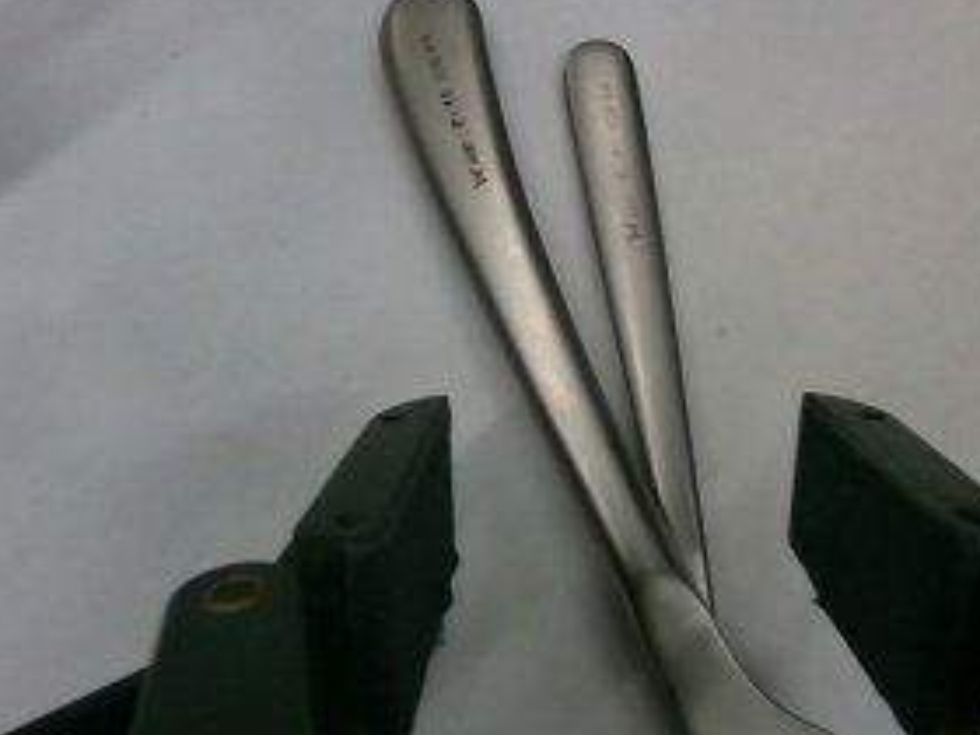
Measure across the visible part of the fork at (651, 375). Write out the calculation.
Actual size ~ 9.5 cm
Endpoints: (593, 40), (687, 578)
Apparent size = sqrt((687 - 593)**2 + (578 - 40)**2) = 546 px
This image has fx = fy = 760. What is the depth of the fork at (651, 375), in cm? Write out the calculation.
Distance = focal length * actual size / apparent size = 760 * 9.5 / 546 = 13.2 cm
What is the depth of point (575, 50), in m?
0.136
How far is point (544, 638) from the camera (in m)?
0.122
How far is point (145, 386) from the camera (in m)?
0.119
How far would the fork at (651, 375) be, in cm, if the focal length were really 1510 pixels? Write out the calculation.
Distance = focal length * actual size / apparent size = 1510 * 9.5 / 546 = 26.3 cm
